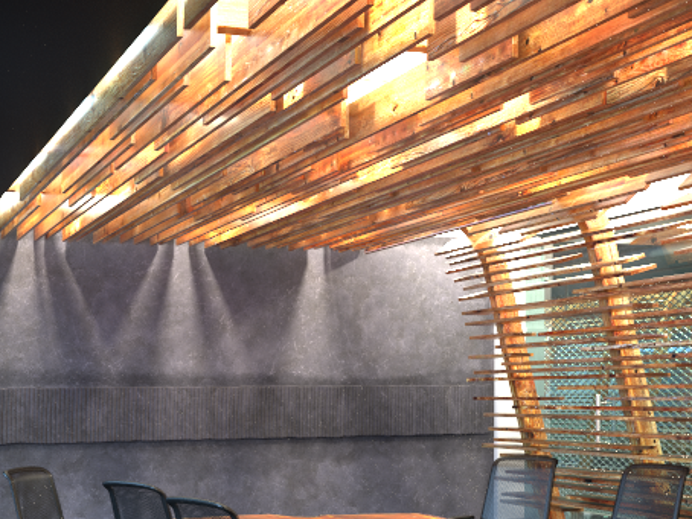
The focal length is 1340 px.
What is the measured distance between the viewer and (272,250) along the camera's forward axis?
12084 mm

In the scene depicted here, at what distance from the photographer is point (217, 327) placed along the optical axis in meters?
11.8

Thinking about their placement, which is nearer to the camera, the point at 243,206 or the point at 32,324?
the point at 243,206

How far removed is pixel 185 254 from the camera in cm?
1181

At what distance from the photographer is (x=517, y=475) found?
959cm

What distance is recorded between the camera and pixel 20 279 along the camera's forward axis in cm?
1130

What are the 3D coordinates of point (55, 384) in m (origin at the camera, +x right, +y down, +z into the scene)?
(-2.38, 1.00, 11.33)

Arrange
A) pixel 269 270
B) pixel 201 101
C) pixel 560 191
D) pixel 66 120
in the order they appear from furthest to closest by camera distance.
pixel 269 270
pixel 560 191
pixel 66 120
pixel 201 101

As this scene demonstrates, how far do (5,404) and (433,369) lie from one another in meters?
3.81

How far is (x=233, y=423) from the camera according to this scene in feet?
38.8

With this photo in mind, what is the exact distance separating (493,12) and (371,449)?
798 centimetres

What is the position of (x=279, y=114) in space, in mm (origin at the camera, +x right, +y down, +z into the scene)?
(-313, -682, 6291)

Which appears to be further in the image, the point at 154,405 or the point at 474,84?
the point at 154,405

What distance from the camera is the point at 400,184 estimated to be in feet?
27.7

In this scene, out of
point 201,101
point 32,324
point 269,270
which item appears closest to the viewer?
point 201,101

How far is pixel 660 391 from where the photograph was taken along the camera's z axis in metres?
10.7

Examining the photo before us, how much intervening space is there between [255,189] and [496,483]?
9.26 feet

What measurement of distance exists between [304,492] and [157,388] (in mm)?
1578

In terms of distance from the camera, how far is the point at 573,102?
5966mm

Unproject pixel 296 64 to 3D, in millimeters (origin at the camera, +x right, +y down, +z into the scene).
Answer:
(-202, -787, 5369)

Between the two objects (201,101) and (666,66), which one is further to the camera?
(201,101)

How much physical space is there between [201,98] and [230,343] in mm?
6156

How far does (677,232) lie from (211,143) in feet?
15.8
